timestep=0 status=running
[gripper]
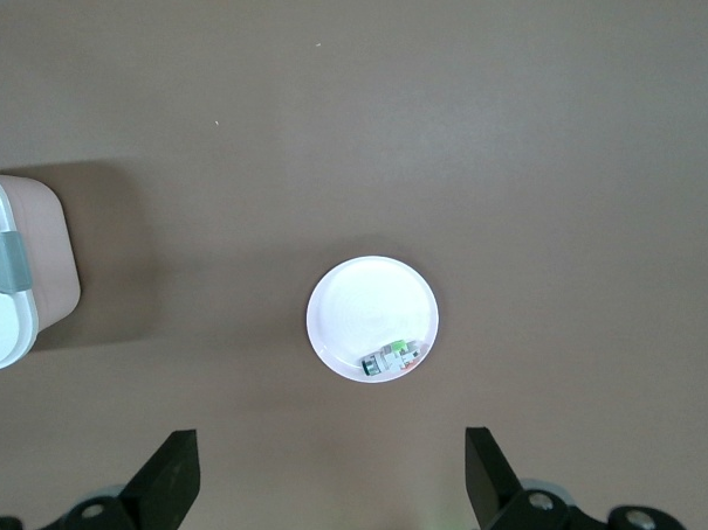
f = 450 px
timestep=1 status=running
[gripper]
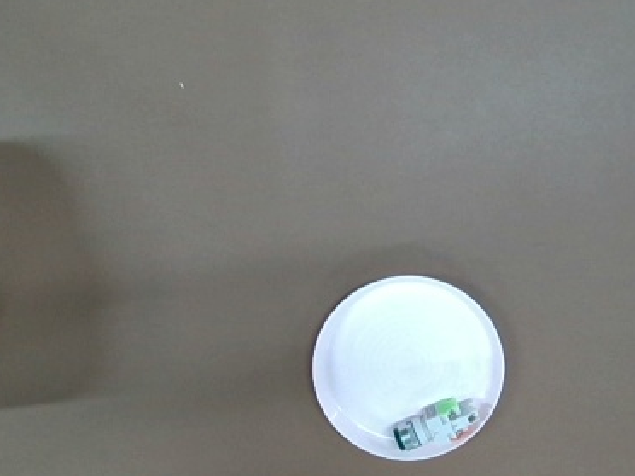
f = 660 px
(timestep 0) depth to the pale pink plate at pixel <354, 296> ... 64 cm
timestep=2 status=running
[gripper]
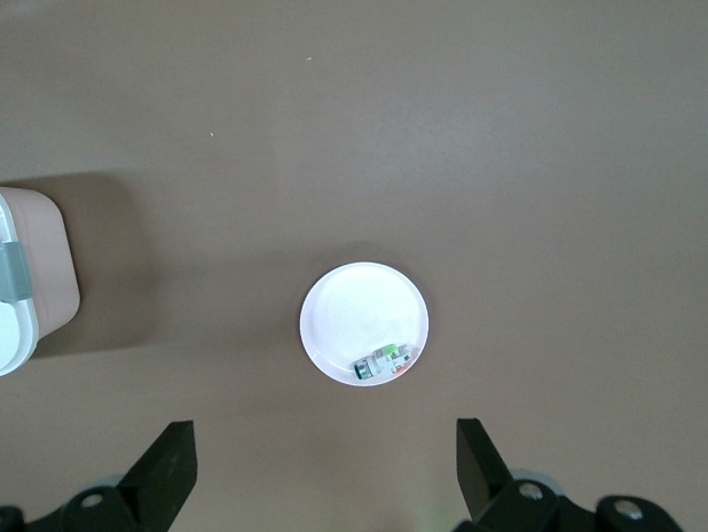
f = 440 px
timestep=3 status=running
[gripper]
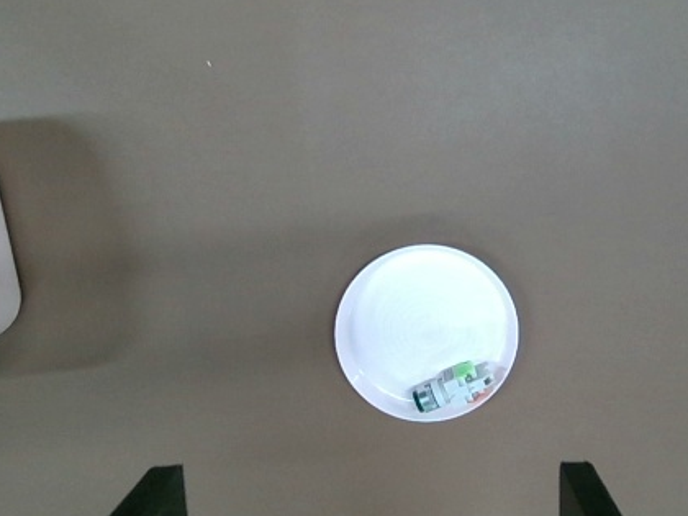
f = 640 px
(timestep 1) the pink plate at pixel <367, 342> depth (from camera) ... 63 cm
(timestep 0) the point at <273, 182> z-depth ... 62 cm
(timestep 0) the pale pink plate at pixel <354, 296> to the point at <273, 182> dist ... 19 cm
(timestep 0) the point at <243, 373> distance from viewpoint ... 67 cm
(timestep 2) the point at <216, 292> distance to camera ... 65 cm
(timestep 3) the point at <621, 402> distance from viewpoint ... 64 cm
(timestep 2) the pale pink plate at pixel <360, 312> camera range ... 64 cm
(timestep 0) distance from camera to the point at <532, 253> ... 63 cm
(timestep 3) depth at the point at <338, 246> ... 64 cm
